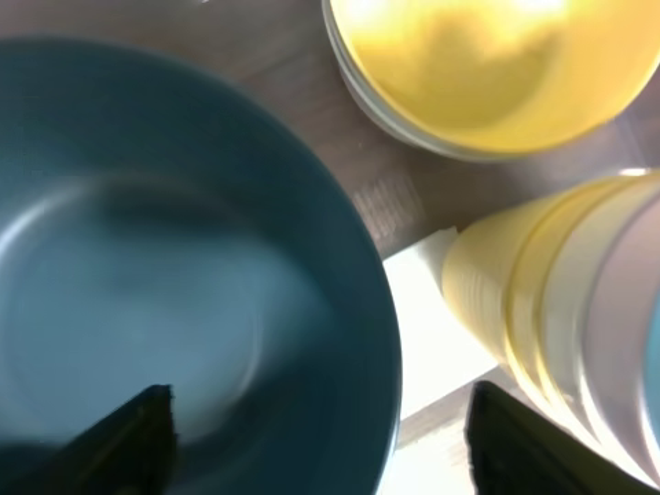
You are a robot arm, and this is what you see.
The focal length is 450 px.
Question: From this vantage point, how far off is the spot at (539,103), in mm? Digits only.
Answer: 191

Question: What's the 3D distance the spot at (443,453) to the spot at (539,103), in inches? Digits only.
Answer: 6.6

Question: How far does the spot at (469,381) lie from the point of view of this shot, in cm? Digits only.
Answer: 22.3

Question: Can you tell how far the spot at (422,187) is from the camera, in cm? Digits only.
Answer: 21.5

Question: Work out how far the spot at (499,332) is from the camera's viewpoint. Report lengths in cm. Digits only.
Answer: 14.2

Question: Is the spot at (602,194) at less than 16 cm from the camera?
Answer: Yes.

